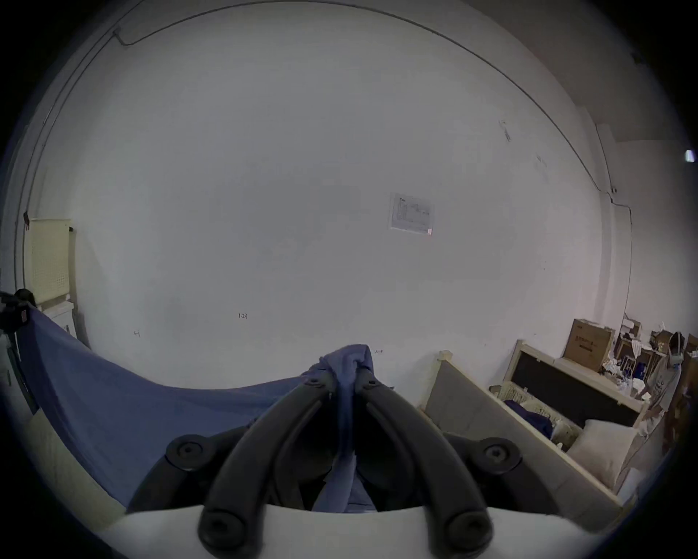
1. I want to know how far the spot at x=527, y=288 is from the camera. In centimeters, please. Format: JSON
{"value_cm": 112.0}
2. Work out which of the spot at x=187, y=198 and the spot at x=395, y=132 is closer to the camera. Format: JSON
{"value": "spot at x=187, y=198"}
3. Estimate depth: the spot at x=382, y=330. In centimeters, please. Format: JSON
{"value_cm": 90.3}
